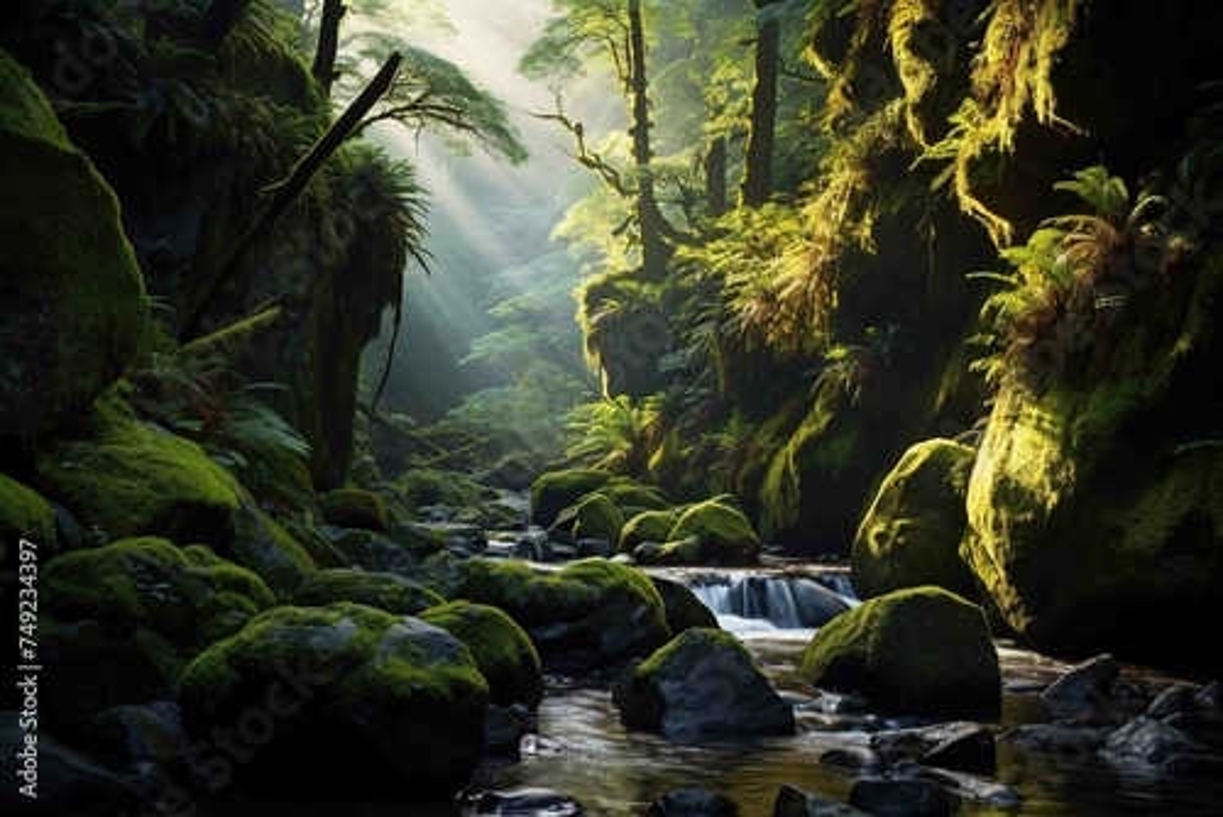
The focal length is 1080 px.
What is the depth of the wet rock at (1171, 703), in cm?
728.1
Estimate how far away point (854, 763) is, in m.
6.273
